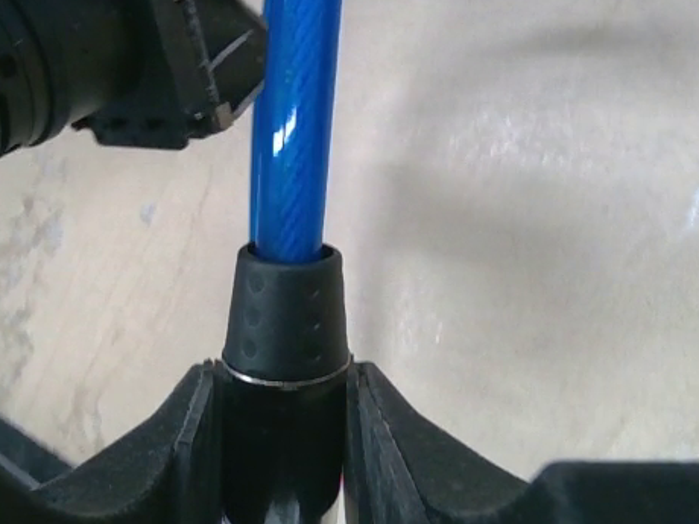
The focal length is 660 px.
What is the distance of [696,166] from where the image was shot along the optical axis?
0.282 meters

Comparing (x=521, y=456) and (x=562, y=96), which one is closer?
(x=521, y=456)

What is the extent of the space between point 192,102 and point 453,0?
202mm

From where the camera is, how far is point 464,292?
32.3 centimetres

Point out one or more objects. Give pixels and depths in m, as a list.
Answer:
- black cap (287, 312): 0.116 m

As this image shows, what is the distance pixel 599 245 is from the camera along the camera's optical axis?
0.969 ft

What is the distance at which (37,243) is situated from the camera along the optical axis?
519mm

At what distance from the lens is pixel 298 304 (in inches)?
4.59

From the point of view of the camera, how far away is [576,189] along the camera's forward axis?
306 mm

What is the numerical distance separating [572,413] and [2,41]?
25.3cm

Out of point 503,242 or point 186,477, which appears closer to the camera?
point 186,477

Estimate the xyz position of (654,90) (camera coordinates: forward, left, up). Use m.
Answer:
(0.297, -0.133, 0.075)

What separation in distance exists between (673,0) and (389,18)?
148mm

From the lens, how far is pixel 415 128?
35.6 cm

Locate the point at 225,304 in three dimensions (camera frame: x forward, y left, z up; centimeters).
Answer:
(39.9, 7.6, -2.6)

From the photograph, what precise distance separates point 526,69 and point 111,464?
0.301 metres

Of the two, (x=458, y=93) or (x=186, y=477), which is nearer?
(x=186, y=477)

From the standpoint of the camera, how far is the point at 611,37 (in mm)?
313
